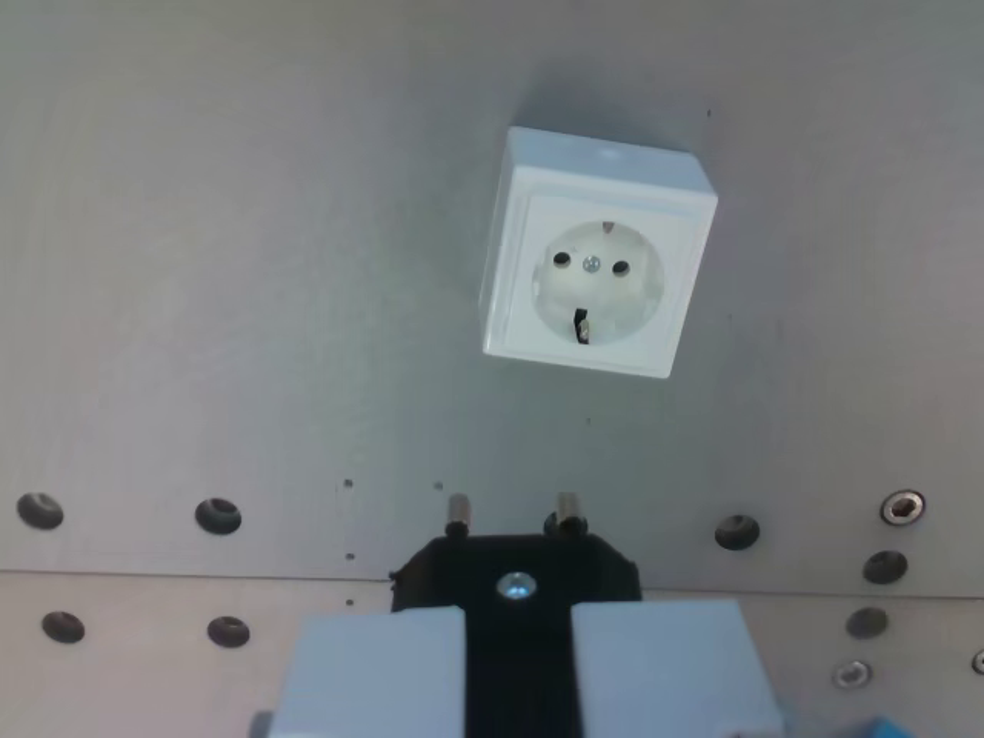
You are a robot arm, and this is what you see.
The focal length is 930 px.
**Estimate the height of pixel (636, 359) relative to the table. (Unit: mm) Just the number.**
51

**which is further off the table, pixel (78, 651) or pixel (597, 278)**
pixel (597, 278)

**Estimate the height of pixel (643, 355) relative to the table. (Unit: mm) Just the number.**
51

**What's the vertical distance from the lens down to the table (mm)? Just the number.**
310

